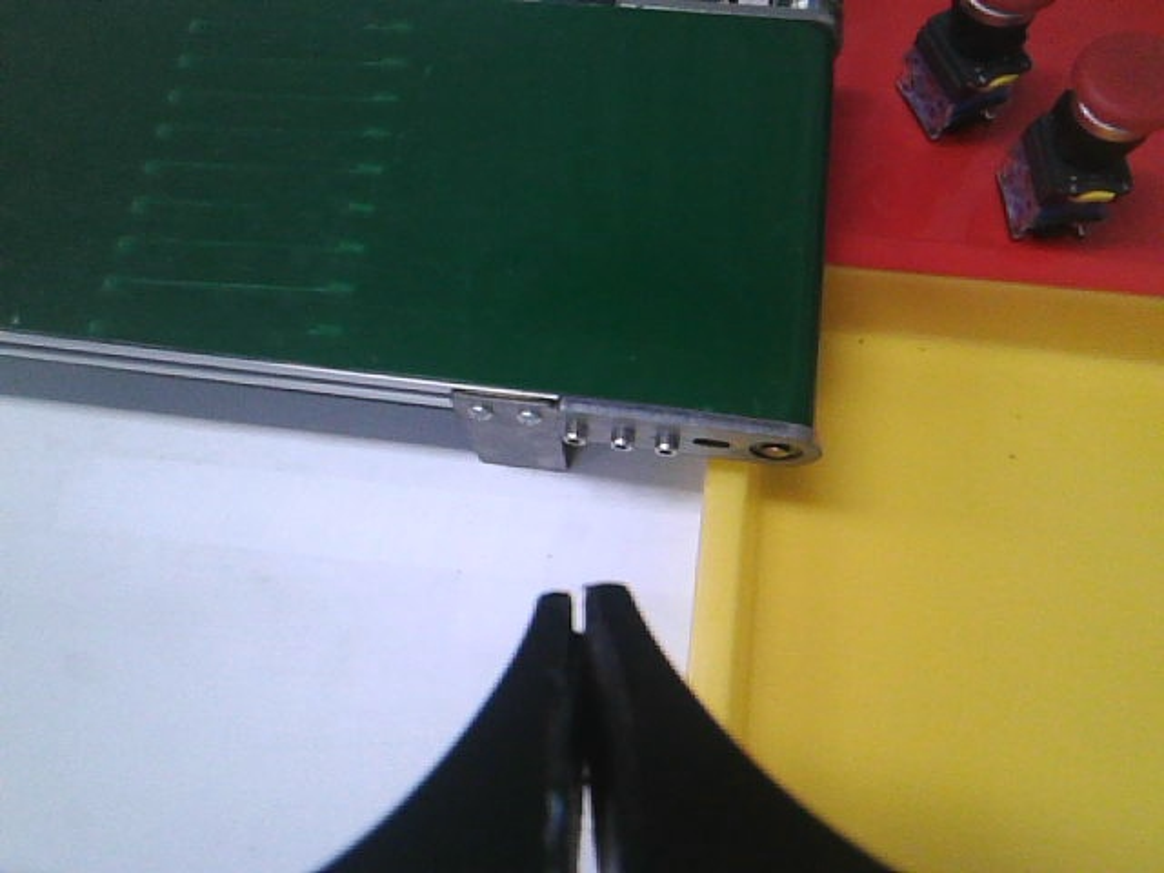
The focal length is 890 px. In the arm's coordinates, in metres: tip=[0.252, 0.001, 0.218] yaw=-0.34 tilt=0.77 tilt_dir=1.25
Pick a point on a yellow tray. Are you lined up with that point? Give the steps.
Yellow tray: at (928, 641)
Spot straight below the gripper: (610, 749)
Offset right in the picture ≈ 0.109 m
Offset up in the picture ≈ 0.033 m
Picture right, in the arm's axes = (cos(yaw), sin(yaw)) = (cos(-0.34), sin(-0.34)) = (0.943, -0.333)
Picture up, in the arm's axes = (-sin(yaw), cos(yaw)) = (0.333, 0.943)
Move = offset right · picture right + offset up · picture up = 0.109 · (0.943, -0.333) + 0.033 · (0.333, 0.943) = (0.114, -0.005) m
Target = tip + move = (0.252, 0.001) + (0.114, -0.005) = (0.366, -0.004) m
Length of the move = √(0.114² + (-0.005)²) = 0.114 m
Lined up (within 0.02 m)? 0.114 ≥ 0.02, so no
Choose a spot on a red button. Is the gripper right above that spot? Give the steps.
Red button: at (1117, 73)
Spot straight below the gripper: (610, 749)
Offset right in the picture ≈ 0.171 m
Offset up in the picture ≈ 0.198 m
Picture right, in the arm's axes = (cos(yaw), sin(yaw)) = (cos(-0.34), sin(-0.34)) = (0.943, -0.333)
Picture up, in the arm's axes = (-sin(yaw), cos(yaw)) = (0.333, 0.943)
Move = offset right · picture right + offset up · picture up = 0.171 · (0.943, -0.333) + 0.198 · (0.333, 0.943) = (0.227, 0.130) m
Target = tip + move = (0.252, 0.001) + (0.227, 0.130) = (0.479, 0.131) m
Length of the move = √(0.227² + 0.130²) = 0.262 m
Lined up (within 0.02 m)? 0.262 ≥ 0.02, so no
